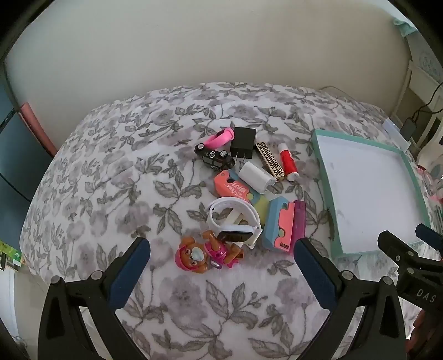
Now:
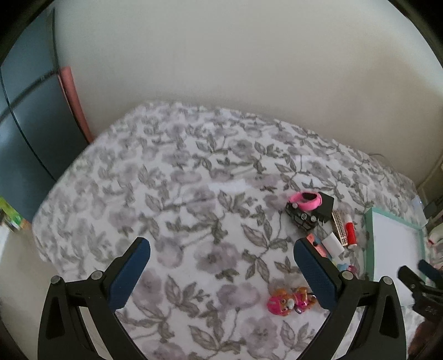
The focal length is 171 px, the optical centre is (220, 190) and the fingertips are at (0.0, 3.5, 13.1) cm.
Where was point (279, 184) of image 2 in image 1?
[193, 134]
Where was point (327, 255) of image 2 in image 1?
[250, 190]
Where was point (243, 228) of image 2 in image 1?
[154, 184]
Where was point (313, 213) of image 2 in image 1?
[228, 150]
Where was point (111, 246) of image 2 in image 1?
[63, 233]
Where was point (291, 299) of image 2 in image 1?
[197, 248]
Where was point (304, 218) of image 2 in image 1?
[212, 155]
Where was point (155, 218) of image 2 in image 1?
[90, 198]
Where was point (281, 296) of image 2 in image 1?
[185, 246]
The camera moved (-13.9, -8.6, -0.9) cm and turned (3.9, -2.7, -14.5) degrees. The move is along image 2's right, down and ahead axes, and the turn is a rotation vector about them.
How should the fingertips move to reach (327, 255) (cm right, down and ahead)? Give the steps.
Same point in image 1: (250, 190)
Lens distortion: too large to triangulate
Depth ≈ 24.2 cm
Right of the camera ≈ 18.9 cm
Down from the camera ≈ 11.5 cm
From the fingertips = (right, down, depth) - fingertips = (18.9, 11.5, 24.2) - (0.0, 3.5, 13.1) = (18.9, 8.0, 11.1) cm
Would closing now pinch that exact spot? no
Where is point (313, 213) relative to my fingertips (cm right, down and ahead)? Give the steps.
Same point in image 1: (228, 150)
Lens distortion: too large to triangulate
Depth ≈ 30.0 cm
Right of the camera ≈ 18.4 cm
Down from the camera ≈ 4.6 cm
From the fingertips = (right, down, depth) - fingertips = (18.4, 4.6, 30.0) - (0.0, 3.5, 13.1) = (18.4, 1.1, 16.9) cm
Would closing now pinch that exact spot? no
